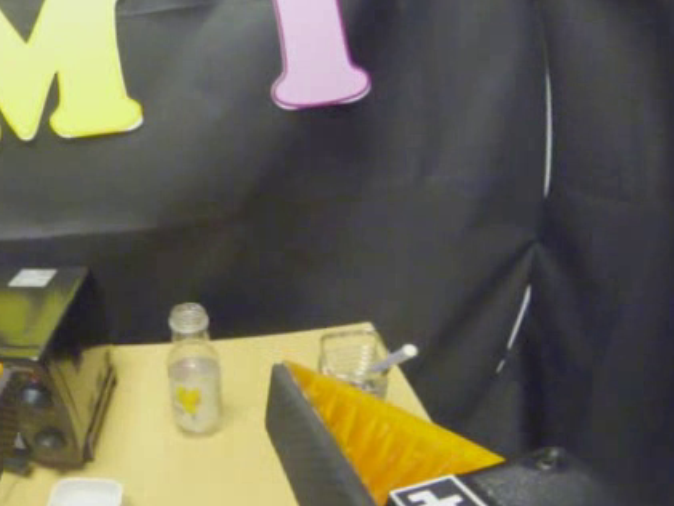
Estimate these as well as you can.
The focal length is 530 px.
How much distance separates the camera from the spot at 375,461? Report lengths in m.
0.110m

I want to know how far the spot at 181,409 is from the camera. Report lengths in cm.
56.2cm

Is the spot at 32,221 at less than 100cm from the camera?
yes

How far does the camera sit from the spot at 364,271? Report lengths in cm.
95.9cm

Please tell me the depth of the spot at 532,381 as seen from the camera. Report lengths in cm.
107.3cm

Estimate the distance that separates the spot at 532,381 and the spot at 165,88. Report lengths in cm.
101.5cm

